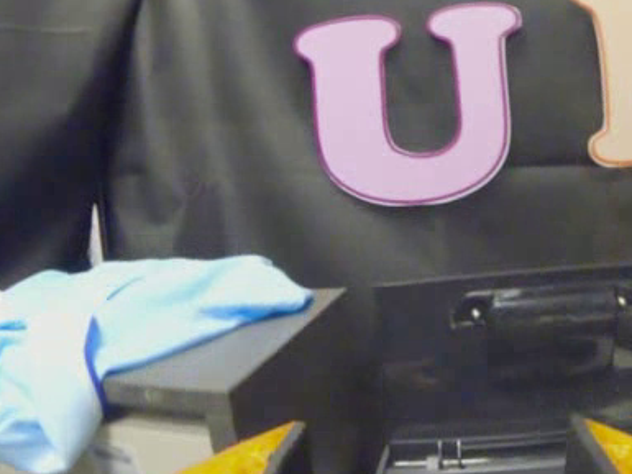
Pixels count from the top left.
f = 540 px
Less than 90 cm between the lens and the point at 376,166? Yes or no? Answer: yes
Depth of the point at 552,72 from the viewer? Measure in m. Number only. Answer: 0.639
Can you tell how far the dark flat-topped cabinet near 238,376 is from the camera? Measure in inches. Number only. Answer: 10.5
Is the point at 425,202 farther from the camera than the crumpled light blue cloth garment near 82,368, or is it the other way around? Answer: point at 425,202
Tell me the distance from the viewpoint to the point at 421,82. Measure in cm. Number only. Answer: 69.4
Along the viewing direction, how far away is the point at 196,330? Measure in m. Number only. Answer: 0.335
